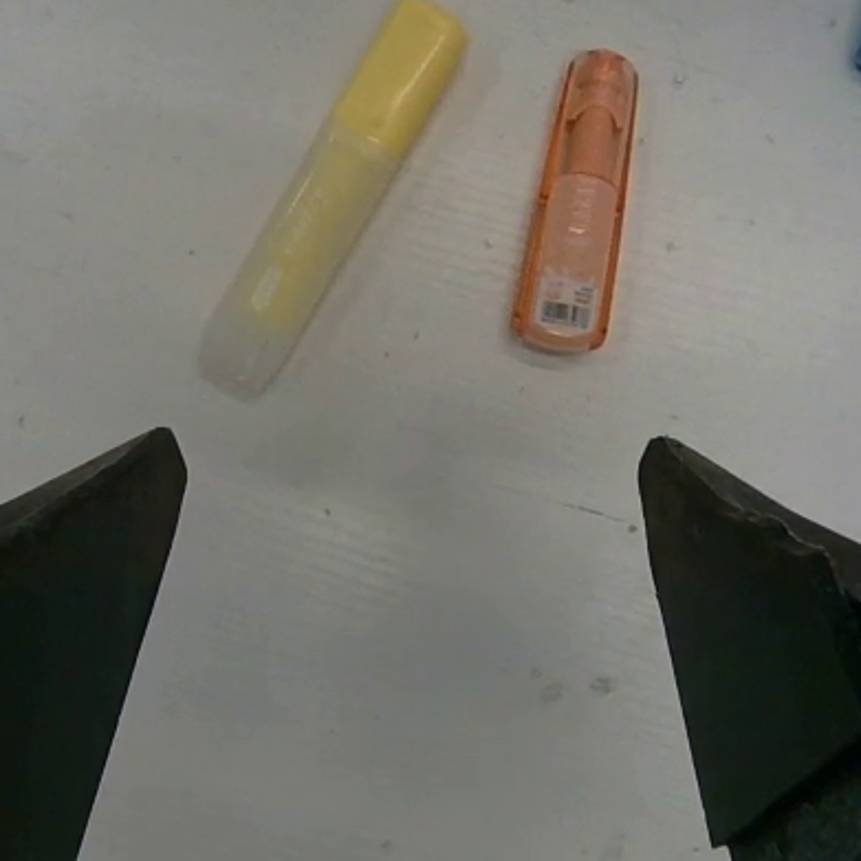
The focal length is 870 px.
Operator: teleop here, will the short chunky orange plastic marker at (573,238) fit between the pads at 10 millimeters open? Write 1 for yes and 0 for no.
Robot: 0
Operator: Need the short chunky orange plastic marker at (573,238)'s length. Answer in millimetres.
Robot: about 85 millimeters
